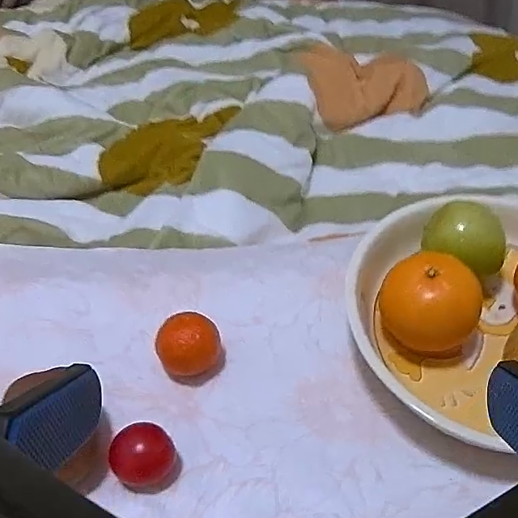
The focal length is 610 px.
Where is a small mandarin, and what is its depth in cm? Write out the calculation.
Pixel: (188, 344)
Edge pixels: (160, 360), (220, 334)
Size in pixels = √((220 - 160)² + (360 - 334)²) = 65 px
Actual size ≈ 3.7 cm
Depth = focal length · actual size / size in pixels = 610 · 3.7 / 65 = 34.7 cm
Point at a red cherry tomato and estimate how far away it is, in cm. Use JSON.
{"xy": [142, 455], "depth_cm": 26.9}
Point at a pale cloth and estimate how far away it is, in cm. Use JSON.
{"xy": [294, 445], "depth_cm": 30.2}
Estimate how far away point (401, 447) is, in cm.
30.2
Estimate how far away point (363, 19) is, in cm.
121.1
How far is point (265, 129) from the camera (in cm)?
80.0
